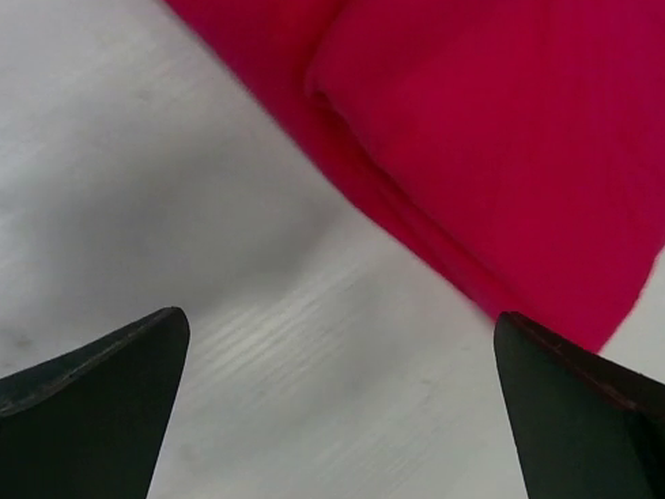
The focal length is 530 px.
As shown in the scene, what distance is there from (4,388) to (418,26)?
16.0 centimetres

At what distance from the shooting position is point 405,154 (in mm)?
189

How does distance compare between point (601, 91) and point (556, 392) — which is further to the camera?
point (601, 91)

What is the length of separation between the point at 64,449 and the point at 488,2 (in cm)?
18.8

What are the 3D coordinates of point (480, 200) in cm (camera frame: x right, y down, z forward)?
(5.7, -1.9, 20.3)

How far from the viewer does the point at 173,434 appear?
0.687ft

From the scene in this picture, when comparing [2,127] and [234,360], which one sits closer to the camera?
[2,127]

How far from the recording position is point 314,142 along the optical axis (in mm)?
200

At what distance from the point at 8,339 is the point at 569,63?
23.1 centimetres

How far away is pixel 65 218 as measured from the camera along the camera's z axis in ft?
0.609

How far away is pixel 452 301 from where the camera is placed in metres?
0.240

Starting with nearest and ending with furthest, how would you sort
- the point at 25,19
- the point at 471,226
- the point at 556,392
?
the point at 556,392, the point at 25,19, the point at 471,226

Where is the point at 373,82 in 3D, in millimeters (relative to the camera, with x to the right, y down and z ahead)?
(14, -56, 180)

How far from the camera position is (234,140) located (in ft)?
0.654

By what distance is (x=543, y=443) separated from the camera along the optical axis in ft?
0.362

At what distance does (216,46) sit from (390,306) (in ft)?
0.405

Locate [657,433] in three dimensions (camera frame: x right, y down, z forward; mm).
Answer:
(44, 25, 69)

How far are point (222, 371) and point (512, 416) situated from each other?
0.392 ft

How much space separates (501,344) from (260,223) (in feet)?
0.343

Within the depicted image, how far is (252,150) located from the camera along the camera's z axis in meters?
0.202

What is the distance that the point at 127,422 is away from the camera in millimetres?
114

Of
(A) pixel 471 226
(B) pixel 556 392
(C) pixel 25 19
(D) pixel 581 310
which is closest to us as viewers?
(B) pixel 556 392

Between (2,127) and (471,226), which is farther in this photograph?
(471,226)
